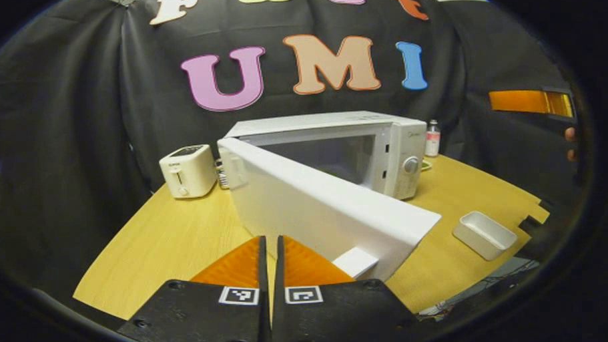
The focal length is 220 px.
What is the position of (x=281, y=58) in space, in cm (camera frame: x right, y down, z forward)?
(-6.5, -45.1, 65.6)

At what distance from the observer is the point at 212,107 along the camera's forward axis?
689 millimetres

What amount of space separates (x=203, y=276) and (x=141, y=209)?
62.3 centimetres

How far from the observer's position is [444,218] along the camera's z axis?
0.400 meters

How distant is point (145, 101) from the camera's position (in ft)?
2.006

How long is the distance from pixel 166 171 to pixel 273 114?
0.428 metres

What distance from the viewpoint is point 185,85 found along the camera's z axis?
63.3 centimetres

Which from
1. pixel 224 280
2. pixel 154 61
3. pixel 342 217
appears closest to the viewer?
pixel 224 280

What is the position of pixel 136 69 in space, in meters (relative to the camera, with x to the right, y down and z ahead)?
(-0.633, -0.450, 0.544)

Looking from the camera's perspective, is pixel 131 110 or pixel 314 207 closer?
pixel 314 207

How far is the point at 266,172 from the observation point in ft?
0.736

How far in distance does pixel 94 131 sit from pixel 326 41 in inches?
36.87

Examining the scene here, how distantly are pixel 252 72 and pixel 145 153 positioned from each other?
569 mm

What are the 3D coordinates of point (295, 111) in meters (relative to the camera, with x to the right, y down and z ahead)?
(-0.028, -0.246, 0.746)

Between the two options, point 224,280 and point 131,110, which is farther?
point 131,110

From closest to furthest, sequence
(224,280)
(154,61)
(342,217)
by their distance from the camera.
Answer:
(224,280)
(342,217)
(154,61)

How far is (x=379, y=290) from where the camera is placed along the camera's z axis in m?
0.075

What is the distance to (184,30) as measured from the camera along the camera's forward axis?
536mm

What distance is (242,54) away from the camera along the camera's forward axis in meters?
0.621

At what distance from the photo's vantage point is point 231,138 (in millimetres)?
344

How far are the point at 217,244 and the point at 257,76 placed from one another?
2.029ft

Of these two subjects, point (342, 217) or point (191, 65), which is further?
point (191, 65)

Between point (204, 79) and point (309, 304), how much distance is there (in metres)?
0.798
